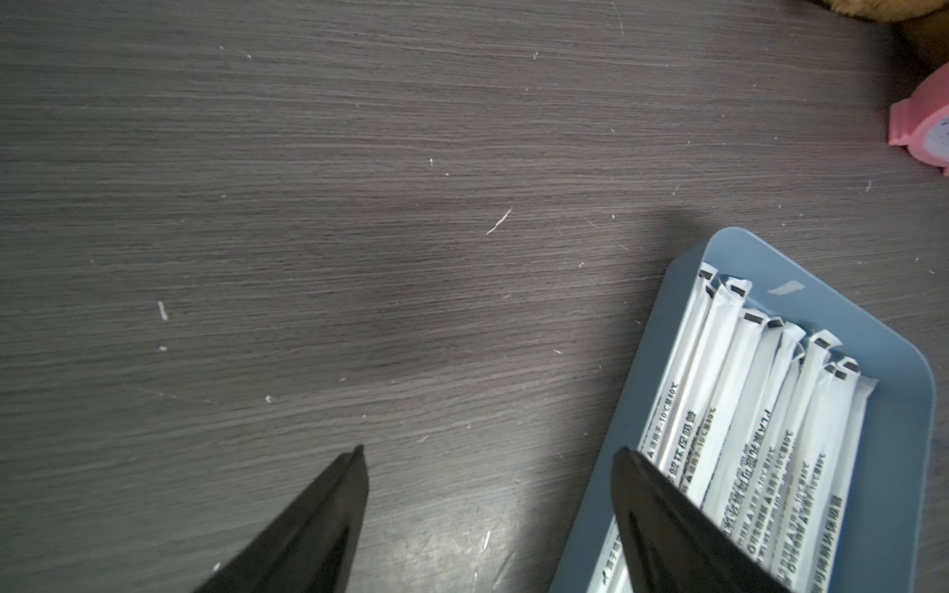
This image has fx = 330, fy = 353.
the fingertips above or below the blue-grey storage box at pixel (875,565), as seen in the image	above
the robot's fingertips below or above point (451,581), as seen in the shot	above
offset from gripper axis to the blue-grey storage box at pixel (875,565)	right by 23.6 centimetres, down by 14.1 centimetres
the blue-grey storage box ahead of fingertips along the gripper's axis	4.4 centimetres
